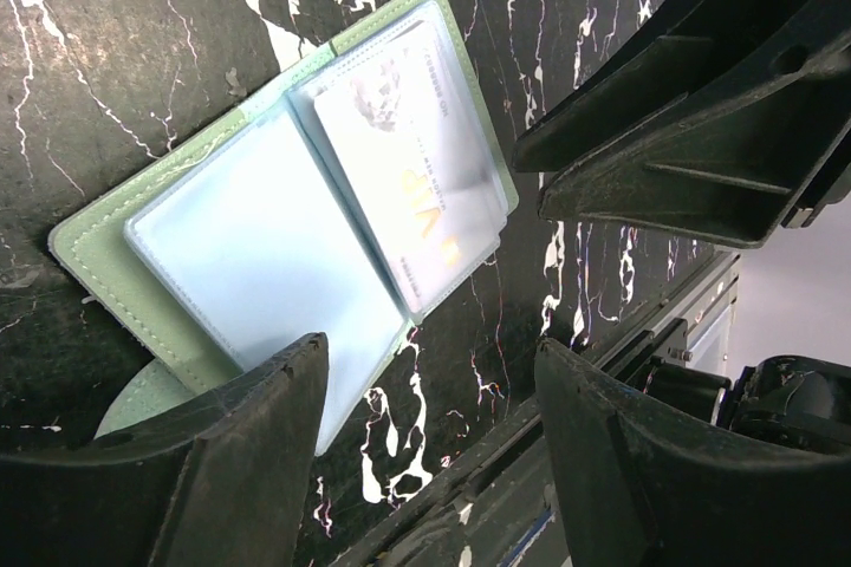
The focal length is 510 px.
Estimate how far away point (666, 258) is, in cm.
43.7
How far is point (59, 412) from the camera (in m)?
0.12
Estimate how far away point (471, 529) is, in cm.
28.0
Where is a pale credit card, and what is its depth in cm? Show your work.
Location: (403, 132)
Edges: (369, 59), (469, 275)
Apparent size = √((469 − 369)² + (275 − 59)²) = 238 px
True size ≈ 9.0 cm
Depth = focal length × true size ÷ apparent size = 510 × 9.0 ÷ 238 = 19.3 cm
